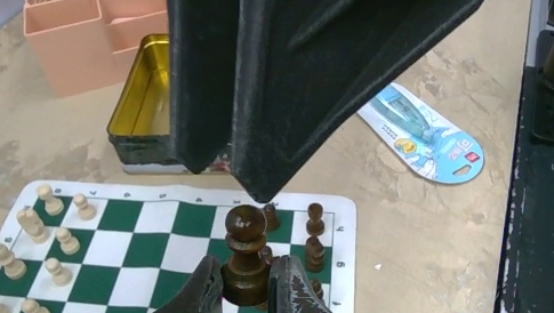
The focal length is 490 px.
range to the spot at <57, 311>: 405 mm
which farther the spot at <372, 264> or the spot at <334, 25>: The spot at <372, 264>
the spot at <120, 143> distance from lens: 475 mm
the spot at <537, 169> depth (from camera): 477 mm
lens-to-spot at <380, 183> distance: 481 mm
